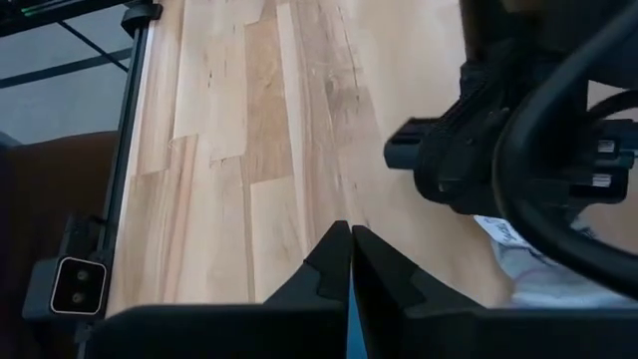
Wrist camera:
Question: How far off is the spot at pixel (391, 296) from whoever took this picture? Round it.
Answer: 6 cm

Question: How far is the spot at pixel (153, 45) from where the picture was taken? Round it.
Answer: 43 cm

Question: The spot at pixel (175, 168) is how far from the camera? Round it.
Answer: 34 cm

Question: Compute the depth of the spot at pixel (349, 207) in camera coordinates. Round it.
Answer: 29 cm

